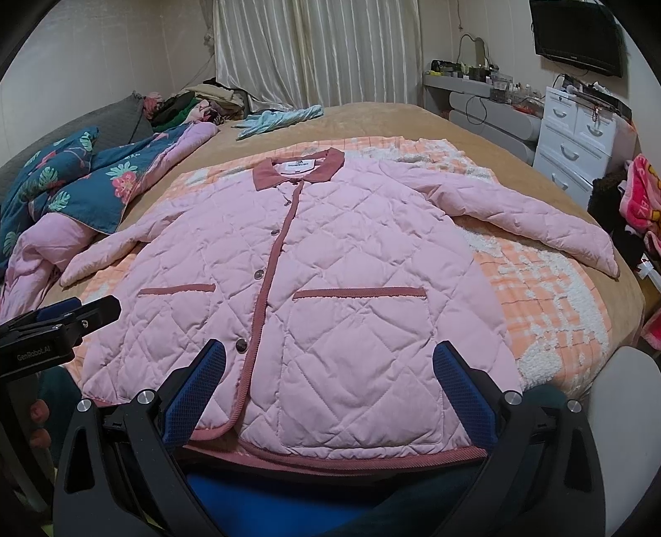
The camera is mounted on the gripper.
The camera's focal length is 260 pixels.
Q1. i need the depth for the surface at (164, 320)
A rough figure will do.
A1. approx. 10in

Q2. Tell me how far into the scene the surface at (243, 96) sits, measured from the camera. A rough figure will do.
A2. approx. 85in

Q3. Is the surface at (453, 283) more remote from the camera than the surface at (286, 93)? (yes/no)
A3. no

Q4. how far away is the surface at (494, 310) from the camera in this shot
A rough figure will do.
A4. approx. 9in

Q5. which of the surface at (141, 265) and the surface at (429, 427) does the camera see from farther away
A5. the surface at (141, 265)

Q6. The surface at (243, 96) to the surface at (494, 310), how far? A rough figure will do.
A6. approx. 115in

